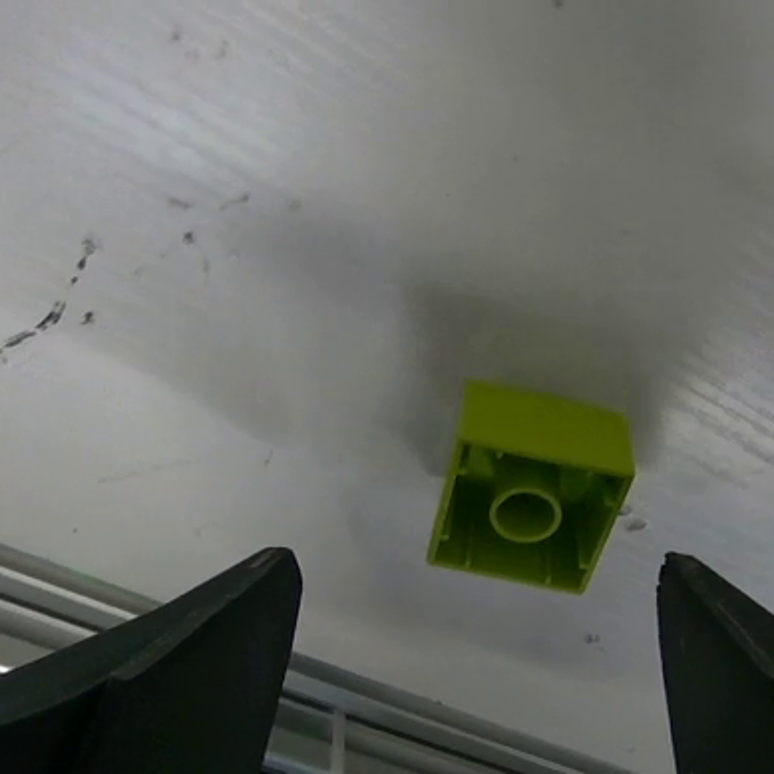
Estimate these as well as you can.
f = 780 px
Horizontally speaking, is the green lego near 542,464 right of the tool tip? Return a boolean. true
